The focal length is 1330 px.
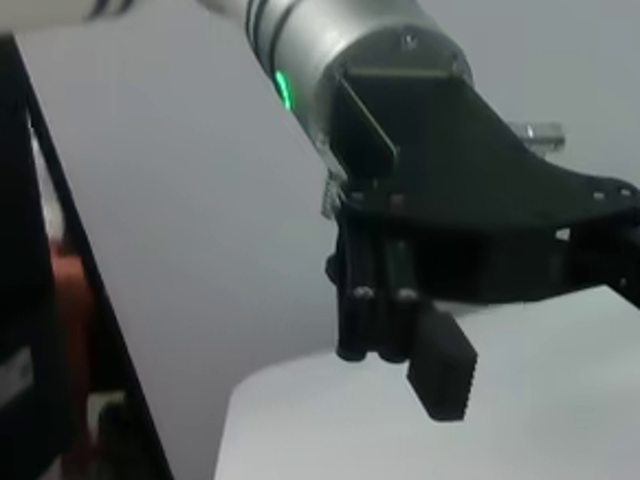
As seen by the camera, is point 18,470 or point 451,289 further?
point 18,470

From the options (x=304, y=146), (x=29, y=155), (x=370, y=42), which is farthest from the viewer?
(x=29, y=155)

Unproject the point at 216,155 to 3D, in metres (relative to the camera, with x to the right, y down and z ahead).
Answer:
(-0.064, -0.053, 0.833)

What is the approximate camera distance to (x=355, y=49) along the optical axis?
0.423m

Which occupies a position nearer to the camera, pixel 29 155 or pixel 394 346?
pixel 394 346

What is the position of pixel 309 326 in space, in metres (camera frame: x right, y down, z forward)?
(-0.007, 0.056, 0.873)

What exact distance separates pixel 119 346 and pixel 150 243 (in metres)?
0.078

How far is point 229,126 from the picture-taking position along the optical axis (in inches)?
32.49

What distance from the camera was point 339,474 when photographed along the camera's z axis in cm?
66.9

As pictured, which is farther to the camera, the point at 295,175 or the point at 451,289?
the point at 295,175

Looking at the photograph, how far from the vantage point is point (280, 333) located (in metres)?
0.876

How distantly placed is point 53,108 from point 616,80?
344mm

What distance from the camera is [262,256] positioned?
0.857 meters

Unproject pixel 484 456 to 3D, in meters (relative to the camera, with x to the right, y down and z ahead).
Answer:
(0.079, 0.104, 0.641)

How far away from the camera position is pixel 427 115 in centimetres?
40.5

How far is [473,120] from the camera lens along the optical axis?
405mm

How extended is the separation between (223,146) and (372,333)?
1.610ft

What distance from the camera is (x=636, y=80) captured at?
2.610 ft

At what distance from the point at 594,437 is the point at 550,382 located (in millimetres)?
66

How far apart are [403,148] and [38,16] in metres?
0.151

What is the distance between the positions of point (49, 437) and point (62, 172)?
27.8 cm

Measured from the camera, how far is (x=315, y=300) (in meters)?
0.865

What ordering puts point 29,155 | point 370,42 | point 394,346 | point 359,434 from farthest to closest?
point 29,155, point 359,434, point 370,42, point 394,346
